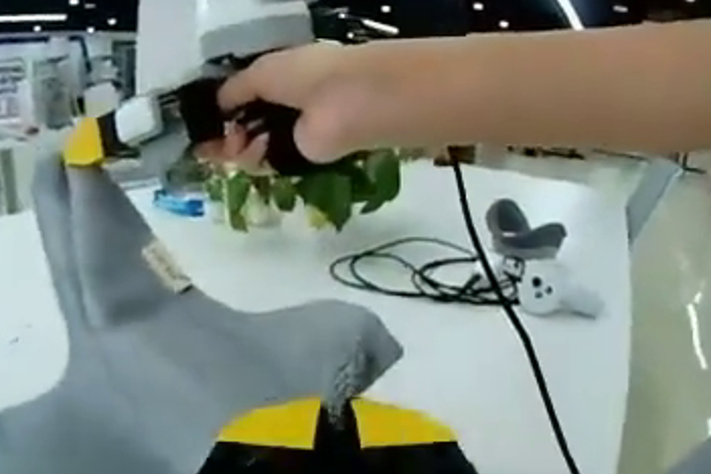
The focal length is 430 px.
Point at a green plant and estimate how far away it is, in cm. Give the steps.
Position in the image: (361, 183)
Endpoints: (225, 208), (400, 184)
Apparent size = sqrt((400 - 225)^2 + (208 - 184)^2) = 177 px
Actual size ≈ 30.0 cm
Distance = focal length * actual size / apparent size = 430 * 30.0 / 177 = 72.9 cm
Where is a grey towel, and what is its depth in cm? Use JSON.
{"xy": [59, 472], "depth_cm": 20.8}
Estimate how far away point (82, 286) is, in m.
0.239
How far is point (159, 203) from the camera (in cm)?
96.0
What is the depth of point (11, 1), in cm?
388.9
